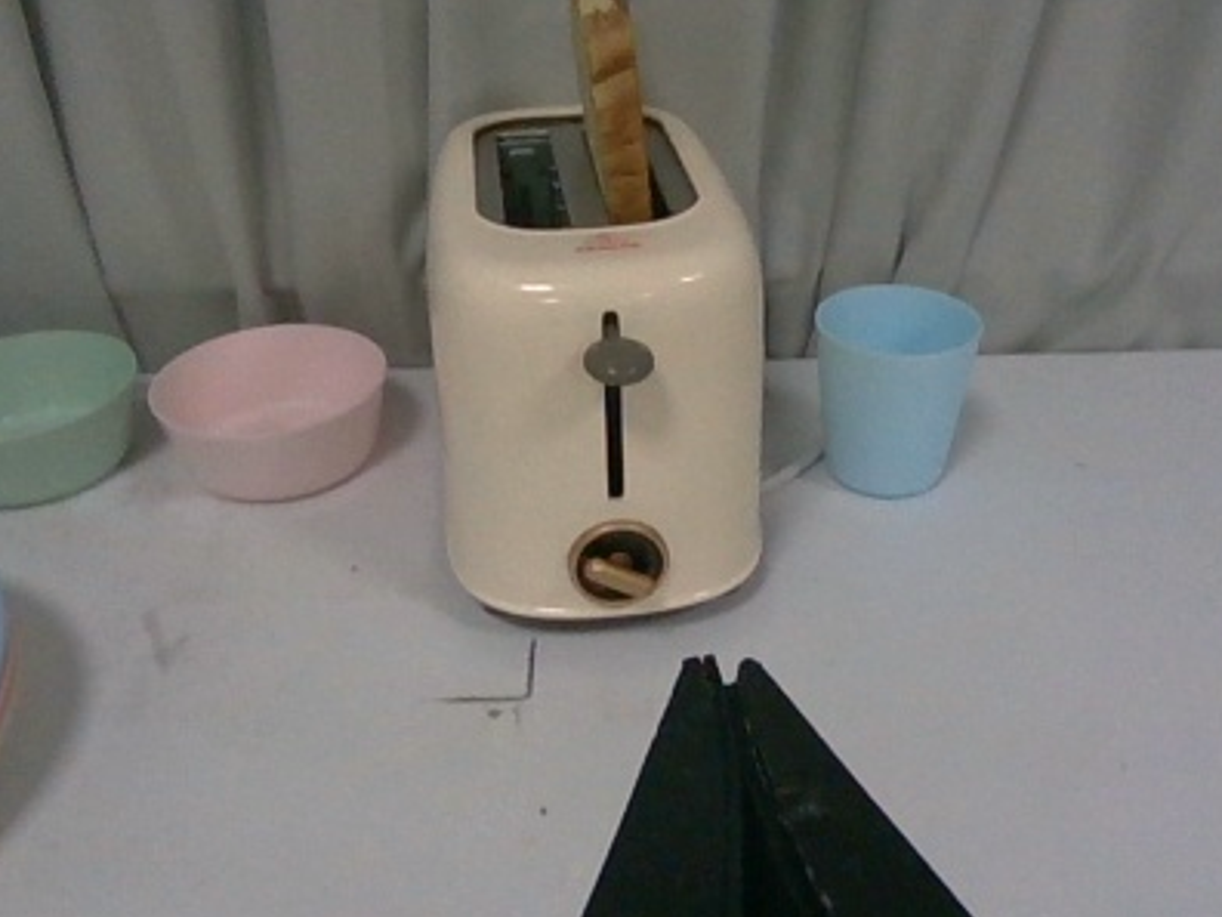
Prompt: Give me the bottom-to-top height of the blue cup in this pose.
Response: It stands 0.082 m high.

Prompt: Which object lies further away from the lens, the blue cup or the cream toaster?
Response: Farther: the blue cup

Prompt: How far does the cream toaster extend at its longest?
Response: around 0.183 m

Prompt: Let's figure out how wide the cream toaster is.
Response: About 0.126 m.

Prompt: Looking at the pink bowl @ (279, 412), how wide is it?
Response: 0.112 m

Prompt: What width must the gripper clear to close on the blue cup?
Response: About 0.065 m, judging by the image.

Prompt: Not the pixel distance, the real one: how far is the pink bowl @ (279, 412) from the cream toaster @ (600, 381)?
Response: Close to 0.297 m.

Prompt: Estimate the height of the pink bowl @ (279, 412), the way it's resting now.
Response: It's 0.042 m tall.

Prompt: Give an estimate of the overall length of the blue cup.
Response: 0.103 m.

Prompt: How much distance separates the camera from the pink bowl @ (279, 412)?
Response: Maybe 0.670 m.

